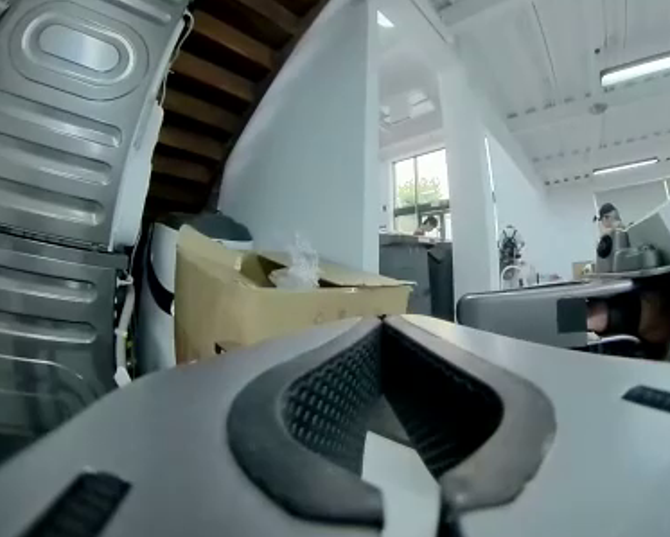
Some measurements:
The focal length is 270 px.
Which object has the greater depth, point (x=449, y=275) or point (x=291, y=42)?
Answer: point (x=449, y=275)
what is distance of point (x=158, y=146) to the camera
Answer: about 1.70 m
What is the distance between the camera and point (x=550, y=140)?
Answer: about 2.91 m
